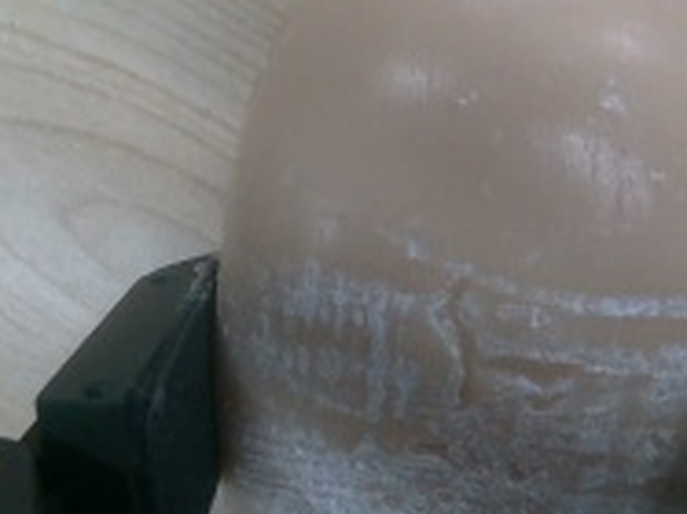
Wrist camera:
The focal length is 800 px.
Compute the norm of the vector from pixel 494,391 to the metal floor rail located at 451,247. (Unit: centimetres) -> no metal floor rail visible
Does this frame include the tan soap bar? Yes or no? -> yes
